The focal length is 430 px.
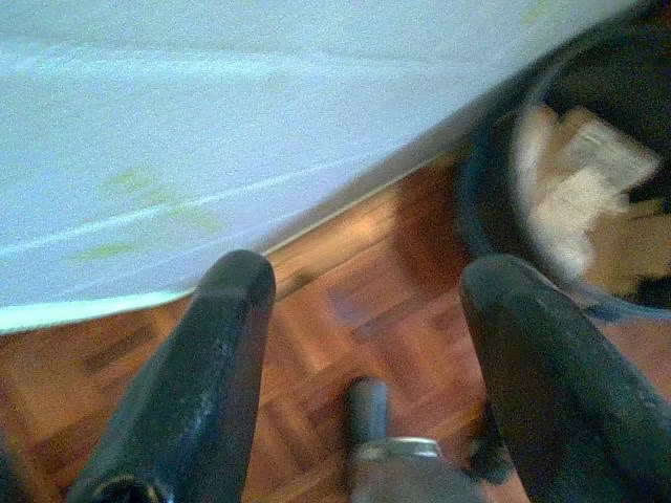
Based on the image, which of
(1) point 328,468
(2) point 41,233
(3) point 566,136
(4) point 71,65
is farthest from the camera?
(1) point 328,468

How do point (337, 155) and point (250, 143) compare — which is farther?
point (337, 155)

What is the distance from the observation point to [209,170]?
20.3cm

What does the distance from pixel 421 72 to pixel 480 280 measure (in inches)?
7.44

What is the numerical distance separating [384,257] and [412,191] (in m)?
0.11

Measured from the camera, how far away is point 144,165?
0.16 metres

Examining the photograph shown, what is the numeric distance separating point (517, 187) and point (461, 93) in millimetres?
125

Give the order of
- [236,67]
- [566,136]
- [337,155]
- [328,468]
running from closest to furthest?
[236,67], [337,155], [566,136], [328,468]

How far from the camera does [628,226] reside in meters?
0.55

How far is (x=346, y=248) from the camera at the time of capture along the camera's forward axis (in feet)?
2.18

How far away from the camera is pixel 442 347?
0.67 meters

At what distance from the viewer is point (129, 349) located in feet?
2.06

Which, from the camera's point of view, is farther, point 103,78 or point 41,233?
point 41,233

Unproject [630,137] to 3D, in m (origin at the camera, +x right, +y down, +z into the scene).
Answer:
(0.382, -0.148, 0.545)

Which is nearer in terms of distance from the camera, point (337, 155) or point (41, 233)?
point (41, 233)

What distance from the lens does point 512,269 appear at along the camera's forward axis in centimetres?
8.9

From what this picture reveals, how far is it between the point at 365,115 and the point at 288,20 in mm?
140

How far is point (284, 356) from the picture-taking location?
64.9 centimetres

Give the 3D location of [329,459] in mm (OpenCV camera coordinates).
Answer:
(-10, 318, 647)

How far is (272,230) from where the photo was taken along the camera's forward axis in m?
0.48

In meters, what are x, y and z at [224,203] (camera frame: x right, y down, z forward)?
(-0.072, -0.031, 0.274)

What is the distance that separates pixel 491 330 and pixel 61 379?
714 millimetres
